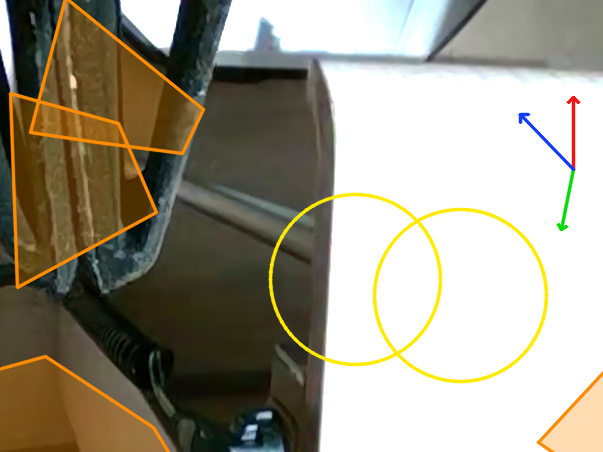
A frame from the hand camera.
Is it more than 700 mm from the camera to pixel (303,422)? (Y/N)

N

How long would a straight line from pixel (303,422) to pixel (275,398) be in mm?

33

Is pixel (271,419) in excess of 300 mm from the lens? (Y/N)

Y

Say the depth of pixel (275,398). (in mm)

388

